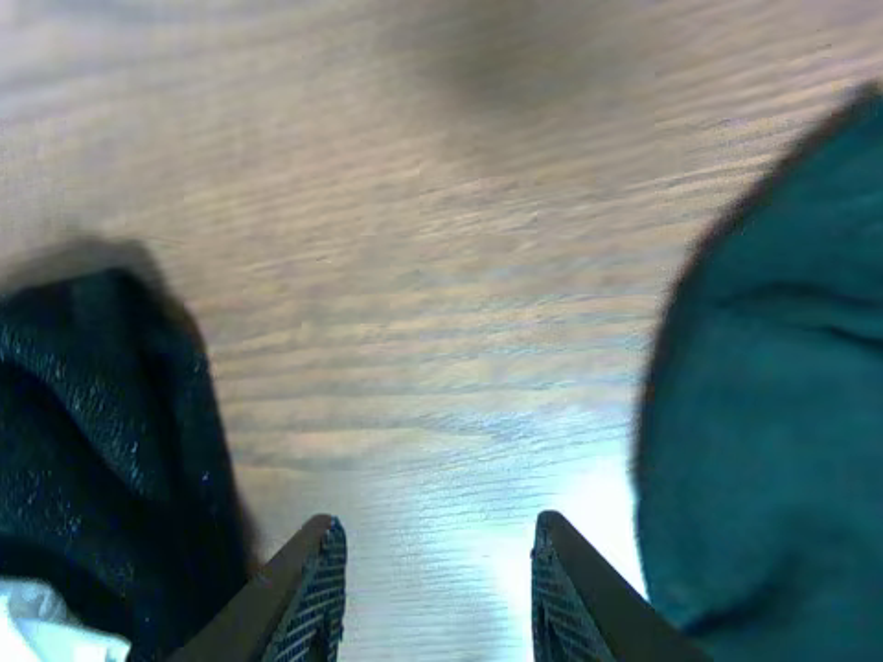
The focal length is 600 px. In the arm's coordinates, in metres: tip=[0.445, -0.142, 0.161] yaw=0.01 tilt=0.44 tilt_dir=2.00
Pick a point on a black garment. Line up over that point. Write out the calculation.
Black garment: at (28, 460)
Going straight down, the gripper lands at: (494, 390)
Offset right in the picture ≈ -0.179 m
Offset up in the picture ≈ -0.025 m
Picture right, in the arm's axes = (cos(yaw), sin(yaw)) = (cos(0.01), sin(0.01)) = (1.000, 0.010)
Picture up, in the arm's axes = (-sin(yaw), cos(yaw)) = (-0.010, 1.000)
Move = offset right × picture right + offset up × picture up = -0.179 × (1.000, 0.010) + (-0.025) × (-0.010, 1.000) = (-0.179, -0.027) m
Goal = tip + move = (0.445, -0.142) + (-0.179, -0.027) = (0.266, -0.169) m
Distance to move = √((-0.179)² + (-0.027)²) = 0.181 m
Lined up already (within 0.02 m)? 0.181 ≥ 0.02, so no
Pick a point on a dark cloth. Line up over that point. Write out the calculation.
Dark cloth: at (821, 517)
Going straight down, the gripper lands at: (494, 390)
Offset right in the picture ≈ 0.130 m
Offset up in the picture ≈ -0.045 m
Picture right, in the arm's axes = (cos(yaw), sin(yaw)) = (cos(0.01), sin(0.01)) = (1.000, 0.010)
Picture up, in the arm's axes = (-sin(yaw), cos(yaw)) = (-0.010, 1.000)
Move = offset right × picture right + offset up × picture up = 0.130 × (1.000, 0.010) + (-0.045) × (-0.010, 1.000) = (0.130, -0.044) m
Goal = tip + move = (0.445, -0.142) + (0.130, -0.044) = (0.575, -0.186) m
Distance to move = √(0.130² + (-0.044)²) = 0.137 m
Lined up already (within 0.02 m)? 0.137 ≥ 0.02, so no
